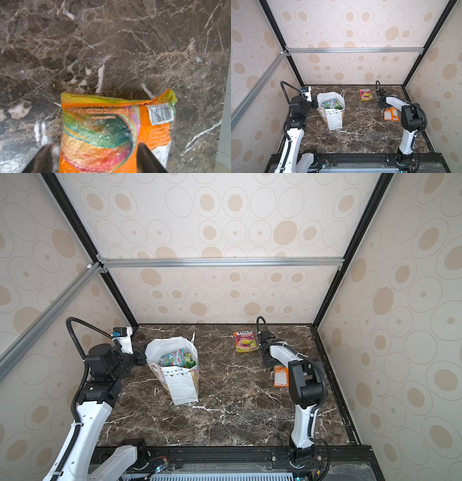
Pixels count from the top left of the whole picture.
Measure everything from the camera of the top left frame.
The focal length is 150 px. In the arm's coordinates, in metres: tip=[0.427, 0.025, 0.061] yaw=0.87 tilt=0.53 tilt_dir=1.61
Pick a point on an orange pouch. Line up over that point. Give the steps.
Orange pouch: pixel (95, 119)
Going straight down, the gripper lands at: (81, 134)
Gap right in the image ≈ 0.011 m
Gap up in the image ≈ 0.010 m
Image right, in the arm's axes = (cos(yaw), sin(yaw)) = (cos(0.87), sin(0.87)) = (0.645, 0.764)
Image up, in the arm's axes = (-sin(yaw), cos(yaw)) = (-0.764, 0.645)
Move = gap right * image right + gap up * image up = 0.011 * (0.645, 0.764) + 0.010 * (-0.764, 0.645) = (-0.001, 0.015) m
Goal = tip + move = (0.427, 0.025) + (-0.001, 0.015) = (0.426, 0.040) m
Distance to move = sqrt((-0.001)^2 + 0.015^2) = 0.015 m
Lined up to begin with (within 0.02 m)? 0.015 < 0.02, so yes
